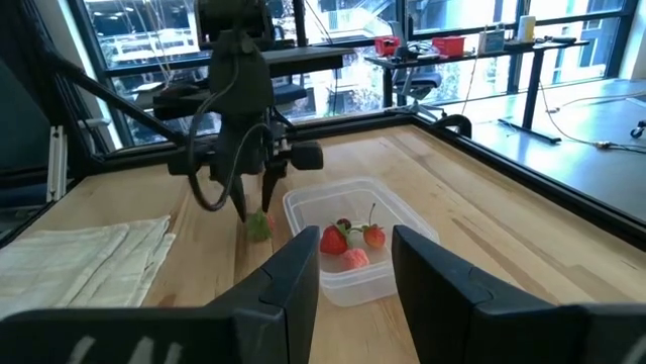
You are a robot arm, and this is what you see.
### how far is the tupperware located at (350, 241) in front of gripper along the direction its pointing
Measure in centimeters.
It's 25.2 cm.

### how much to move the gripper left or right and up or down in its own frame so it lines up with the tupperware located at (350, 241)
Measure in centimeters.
Shift 1.6 cm right and 15.0 cm down.

